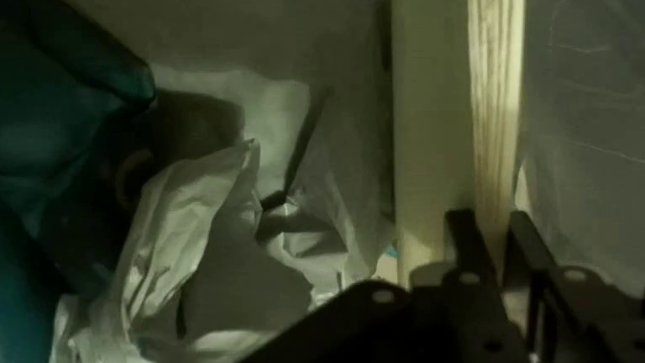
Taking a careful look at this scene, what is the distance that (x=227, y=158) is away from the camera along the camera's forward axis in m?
0.24

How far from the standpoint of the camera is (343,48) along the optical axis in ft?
0.88

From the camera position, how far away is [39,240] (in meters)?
0.24

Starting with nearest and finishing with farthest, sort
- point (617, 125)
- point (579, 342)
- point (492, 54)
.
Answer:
point (579, 342)
point (492, 54)
point (617, 125)

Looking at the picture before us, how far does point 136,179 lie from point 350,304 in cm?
17.0

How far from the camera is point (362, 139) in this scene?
27.3cm

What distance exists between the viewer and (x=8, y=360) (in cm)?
21.8

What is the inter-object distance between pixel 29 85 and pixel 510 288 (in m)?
0.18

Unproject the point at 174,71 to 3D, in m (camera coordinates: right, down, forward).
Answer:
(-0.061, -0.046, 0.262)

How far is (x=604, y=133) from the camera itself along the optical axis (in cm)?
22.8

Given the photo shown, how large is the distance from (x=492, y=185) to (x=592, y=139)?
0.357 ft

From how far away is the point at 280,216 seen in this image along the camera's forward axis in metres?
0.27

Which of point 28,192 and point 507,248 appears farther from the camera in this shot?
point 28,192

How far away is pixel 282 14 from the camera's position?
26.3cm

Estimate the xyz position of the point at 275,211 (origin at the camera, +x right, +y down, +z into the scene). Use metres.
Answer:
(-0.020, 0.013, 0.276)

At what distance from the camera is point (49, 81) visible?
234mm

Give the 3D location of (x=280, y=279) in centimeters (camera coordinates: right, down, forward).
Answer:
(-1.6, 3.9, 25.0)

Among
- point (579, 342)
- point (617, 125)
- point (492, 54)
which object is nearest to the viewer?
point (579, 342)

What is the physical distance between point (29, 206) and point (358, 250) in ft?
0.43

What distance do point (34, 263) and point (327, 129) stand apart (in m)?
0.12

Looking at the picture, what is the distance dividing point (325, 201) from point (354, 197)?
0.01 meters

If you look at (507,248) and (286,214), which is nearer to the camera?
(507,248)
